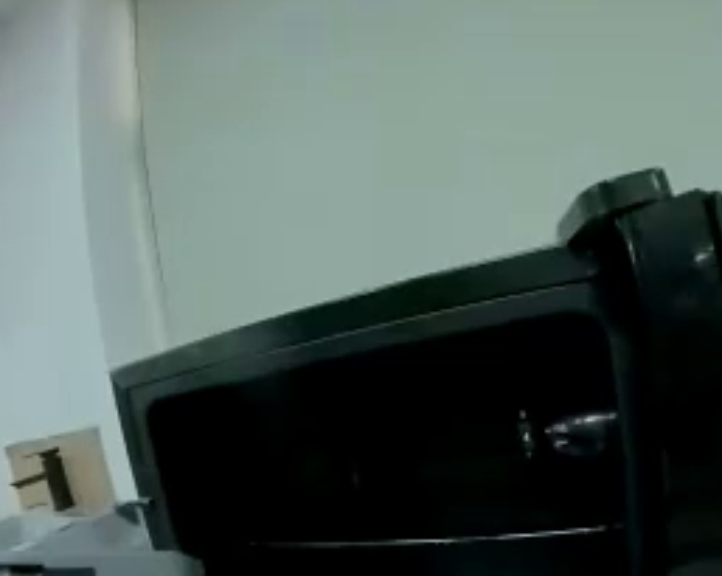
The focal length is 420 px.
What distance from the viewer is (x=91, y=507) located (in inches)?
33.38

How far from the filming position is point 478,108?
856 millimetres

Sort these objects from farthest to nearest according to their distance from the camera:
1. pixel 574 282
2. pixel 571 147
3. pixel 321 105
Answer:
pixel 321 105
pixel 571 147
pixel 574 282

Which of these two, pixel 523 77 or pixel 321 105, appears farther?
pixel 321 105

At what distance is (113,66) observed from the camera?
119.6cm

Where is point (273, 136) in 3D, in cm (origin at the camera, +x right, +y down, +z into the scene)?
(-20.4, -36.6, 102.8)

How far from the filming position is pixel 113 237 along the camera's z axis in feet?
3.460

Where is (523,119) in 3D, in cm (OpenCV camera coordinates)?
(31.3, -34.3, 82.2)

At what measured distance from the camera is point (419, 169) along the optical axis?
89.1 centimetres

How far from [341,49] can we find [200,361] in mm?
941

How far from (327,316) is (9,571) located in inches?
7.49

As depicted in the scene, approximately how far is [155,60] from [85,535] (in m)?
1.305

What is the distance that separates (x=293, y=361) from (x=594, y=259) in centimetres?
16.5

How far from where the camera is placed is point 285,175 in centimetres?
100.7

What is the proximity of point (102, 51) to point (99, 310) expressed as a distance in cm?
81.7

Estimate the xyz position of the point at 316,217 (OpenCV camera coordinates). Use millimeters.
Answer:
(-99, -158, 968)

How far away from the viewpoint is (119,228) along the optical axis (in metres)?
1.076

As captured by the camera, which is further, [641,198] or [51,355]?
[51,355]

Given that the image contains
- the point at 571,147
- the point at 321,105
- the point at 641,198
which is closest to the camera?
the point at 641,198

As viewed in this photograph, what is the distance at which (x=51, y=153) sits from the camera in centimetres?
108.6

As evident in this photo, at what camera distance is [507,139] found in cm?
83.1

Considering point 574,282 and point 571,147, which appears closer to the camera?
point 574,282

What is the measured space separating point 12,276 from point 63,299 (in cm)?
31.6
